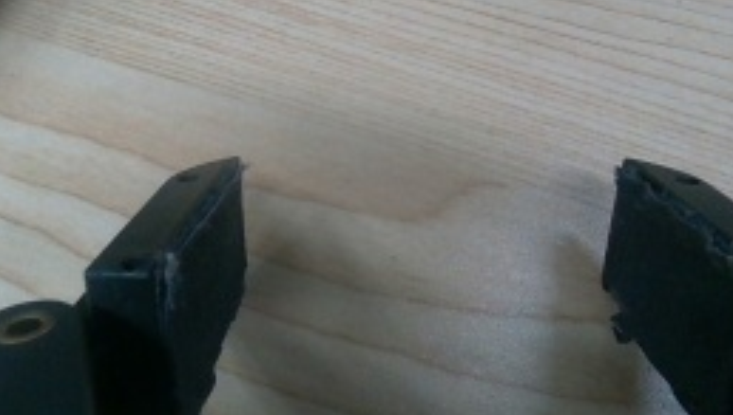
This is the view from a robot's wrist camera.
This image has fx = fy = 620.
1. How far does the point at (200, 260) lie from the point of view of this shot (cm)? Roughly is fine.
About 7 centimetres from the camera.
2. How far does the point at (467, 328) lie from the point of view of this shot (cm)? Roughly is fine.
About 10 centimetres from the camera.
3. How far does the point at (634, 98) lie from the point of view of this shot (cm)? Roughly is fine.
About 13 centimetres from the camera.
